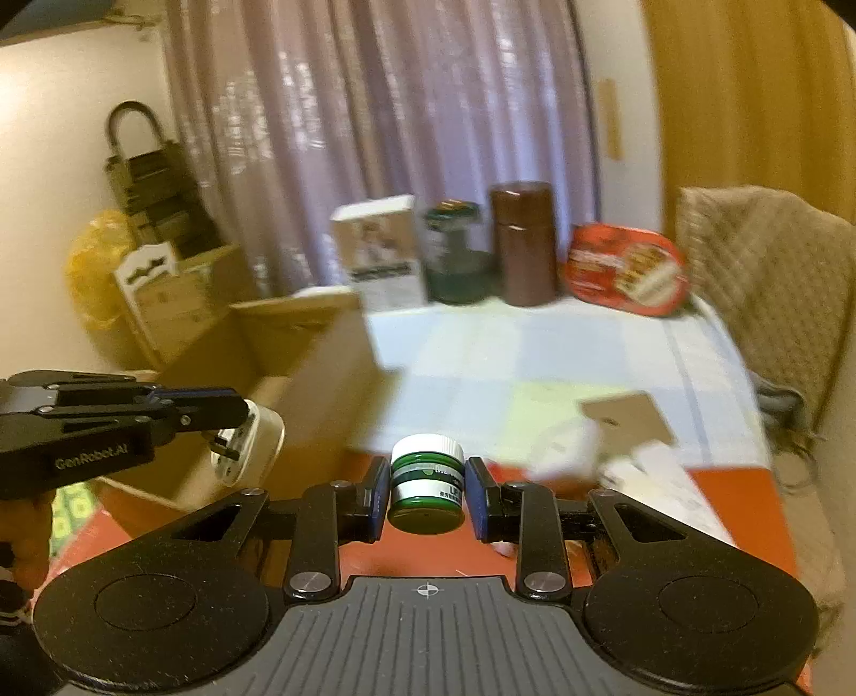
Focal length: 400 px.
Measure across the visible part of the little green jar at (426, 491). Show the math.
True size: about 3.4 cm
Endpoints: (426, 434), (426, 535)
Apparent size = 535 - 434 = 101 px
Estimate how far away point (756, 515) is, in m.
0.251
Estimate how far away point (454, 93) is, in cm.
119.6
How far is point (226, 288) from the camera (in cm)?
119.9
